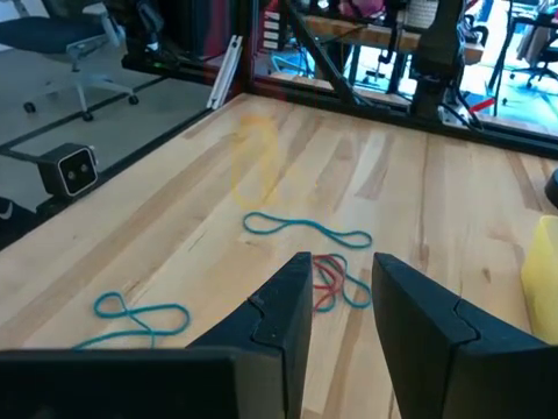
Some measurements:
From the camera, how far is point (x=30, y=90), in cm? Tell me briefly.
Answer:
Relative to the camera, point (x=30, y=90) sits at a depth of 302.4 cm.
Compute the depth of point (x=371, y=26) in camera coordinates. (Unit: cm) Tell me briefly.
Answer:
Point (x=371, y=26) sits 156.8 cm from the camera.
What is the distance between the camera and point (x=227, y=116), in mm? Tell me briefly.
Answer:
In this image, the depth of point (x=227, y=116) is roughly 671 mm.
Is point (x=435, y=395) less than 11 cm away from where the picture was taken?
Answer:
Yep
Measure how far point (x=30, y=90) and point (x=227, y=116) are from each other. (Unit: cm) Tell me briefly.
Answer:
Going straight from point (x=30, y=90) to point (x=227, y=116) covers 304.5 cm.
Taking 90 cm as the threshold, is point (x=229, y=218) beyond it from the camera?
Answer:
Nope
